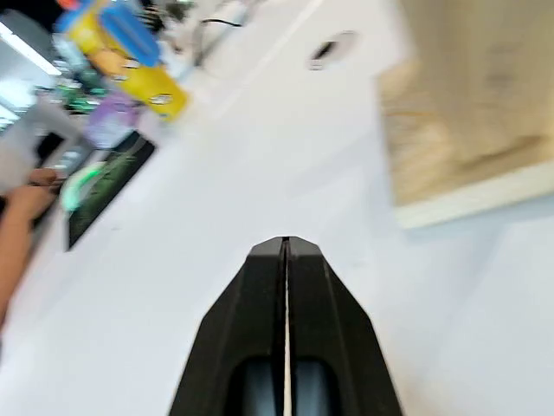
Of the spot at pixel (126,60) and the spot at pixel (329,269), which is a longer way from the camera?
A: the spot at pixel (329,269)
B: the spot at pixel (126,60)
B
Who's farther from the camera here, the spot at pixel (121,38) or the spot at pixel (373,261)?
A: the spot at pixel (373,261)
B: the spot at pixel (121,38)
B
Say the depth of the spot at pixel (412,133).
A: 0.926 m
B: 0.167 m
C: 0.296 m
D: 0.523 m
B
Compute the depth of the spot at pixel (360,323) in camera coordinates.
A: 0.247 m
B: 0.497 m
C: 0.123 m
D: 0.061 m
D
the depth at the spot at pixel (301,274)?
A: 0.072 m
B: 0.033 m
A
